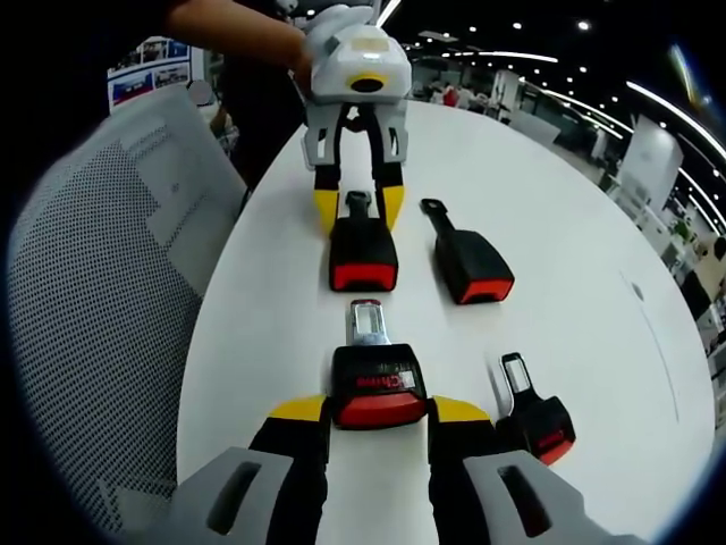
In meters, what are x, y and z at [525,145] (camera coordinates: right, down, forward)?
(0.642, -0.565, 0.732)

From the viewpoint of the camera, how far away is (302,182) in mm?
308

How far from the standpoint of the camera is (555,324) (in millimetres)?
182

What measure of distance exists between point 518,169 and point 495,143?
23.0 cm

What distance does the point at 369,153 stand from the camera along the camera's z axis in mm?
396

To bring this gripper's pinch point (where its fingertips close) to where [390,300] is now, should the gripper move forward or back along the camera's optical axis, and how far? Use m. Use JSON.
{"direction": "forward", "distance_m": 0.063}

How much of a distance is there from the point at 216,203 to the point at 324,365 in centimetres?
24.5

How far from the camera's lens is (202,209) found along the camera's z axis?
224 mm

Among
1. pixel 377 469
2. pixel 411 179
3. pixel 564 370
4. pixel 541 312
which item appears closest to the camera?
pixel 377 469

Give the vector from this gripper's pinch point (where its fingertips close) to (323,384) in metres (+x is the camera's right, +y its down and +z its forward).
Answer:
(-0.034, 0.004, 0.016)

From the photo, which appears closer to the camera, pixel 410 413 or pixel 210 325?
pixel 410 413

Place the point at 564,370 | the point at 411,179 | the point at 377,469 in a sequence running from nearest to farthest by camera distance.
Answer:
the point at 377,469
the point at 564,370
the point at 411,179

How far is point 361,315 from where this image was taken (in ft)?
0.556

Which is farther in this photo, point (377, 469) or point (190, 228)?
point (190, 228)

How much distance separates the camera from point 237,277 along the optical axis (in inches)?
7.54

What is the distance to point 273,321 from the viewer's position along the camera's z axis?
0.167 metres

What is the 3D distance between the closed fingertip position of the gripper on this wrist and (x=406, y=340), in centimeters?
5.1

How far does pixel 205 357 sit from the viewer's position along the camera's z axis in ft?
0.463

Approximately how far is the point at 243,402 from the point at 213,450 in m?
0.043

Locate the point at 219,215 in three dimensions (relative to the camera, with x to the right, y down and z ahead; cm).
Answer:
(-19.1, -8.3, 25.1)

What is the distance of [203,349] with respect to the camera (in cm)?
14.5

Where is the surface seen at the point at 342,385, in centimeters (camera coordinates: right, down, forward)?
(-1.5, 5.3, 11.3)

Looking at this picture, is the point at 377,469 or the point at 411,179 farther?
the point at 411,179

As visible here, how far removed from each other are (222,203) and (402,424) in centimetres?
31.0

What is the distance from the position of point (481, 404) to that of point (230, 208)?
1.130 feet

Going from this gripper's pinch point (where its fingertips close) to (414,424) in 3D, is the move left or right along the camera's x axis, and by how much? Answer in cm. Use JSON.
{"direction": "right", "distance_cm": 2.3}

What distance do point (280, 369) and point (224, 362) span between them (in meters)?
0.045
